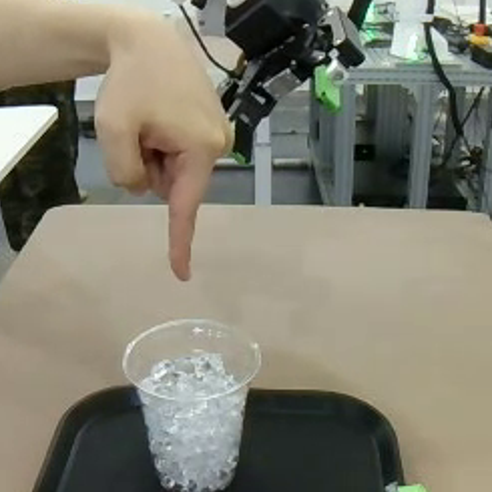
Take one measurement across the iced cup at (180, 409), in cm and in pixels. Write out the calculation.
Real span ≈ 12.3 cm
Endpoints: (162, 485), (202, 319)
Apparent span = √((202 − 162)² + (485 − 319)²) = 171 px
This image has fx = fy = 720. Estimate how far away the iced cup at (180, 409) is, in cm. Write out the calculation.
Distance from the camera = focal length × real span / apparent span = 720 × 12.3 / 171 = 51.8 cm
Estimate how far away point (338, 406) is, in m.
0.58
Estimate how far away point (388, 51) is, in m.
2.37
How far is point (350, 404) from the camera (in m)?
0.58
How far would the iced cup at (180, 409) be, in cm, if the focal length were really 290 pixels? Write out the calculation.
Distance from the camera = focal length × real span / apparent span = 290 × 12.3 / 171 = 20.9 cm
